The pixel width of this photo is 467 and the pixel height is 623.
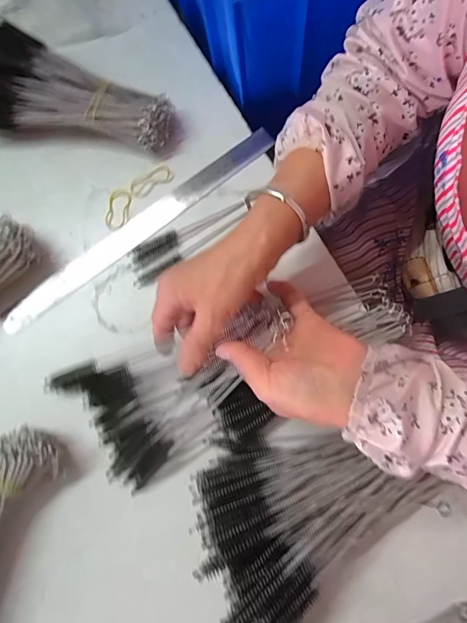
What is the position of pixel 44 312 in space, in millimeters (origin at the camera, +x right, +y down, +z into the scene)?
(-187, -3, 411)

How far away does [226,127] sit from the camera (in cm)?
42.1

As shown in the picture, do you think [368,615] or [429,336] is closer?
[368,615]

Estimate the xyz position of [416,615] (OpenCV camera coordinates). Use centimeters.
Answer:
(15.0, 24.2, 34.2)

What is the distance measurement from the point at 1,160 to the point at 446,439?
0.491 m

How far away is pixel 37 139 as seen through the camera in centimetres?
42.9

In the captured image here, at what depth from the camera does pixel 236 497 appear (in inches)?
13.10

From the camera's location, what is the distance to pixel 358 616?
1.131 feet

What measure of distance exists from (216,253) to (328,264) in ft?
0.469

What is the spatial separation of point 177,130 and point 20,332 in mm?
266

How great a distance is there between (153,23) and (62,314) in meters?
0.365

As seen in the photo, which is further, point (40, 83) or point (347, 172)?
point (40, 83)

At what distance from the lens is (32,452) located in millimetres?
347

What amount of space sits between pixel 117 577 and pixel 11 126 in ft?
1.465

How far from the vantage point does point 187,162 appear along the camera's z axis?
0.418 m

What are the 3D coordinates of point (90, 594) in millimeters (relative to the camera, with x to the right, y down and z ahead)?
(-120, 236, 374)

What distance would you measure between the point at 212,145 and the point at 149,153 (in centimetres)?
6.8

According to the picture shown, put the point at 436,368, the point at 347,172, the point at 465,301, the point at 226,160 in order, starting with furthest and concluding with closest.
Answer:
the point at 226,160 > the point at 465,301 > the point at 347,172 > the point at 436,368

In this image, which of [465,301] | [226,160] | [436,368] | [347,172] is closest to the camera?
[436,368]

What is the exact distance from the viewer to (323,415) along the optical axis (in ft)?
0.848

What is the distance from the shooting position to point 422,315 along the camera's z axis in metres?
0.400

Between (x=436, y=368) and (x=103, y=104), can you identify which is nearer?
(x=436, y=368)

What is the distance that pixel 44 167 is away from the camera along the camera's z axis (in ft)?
1.426
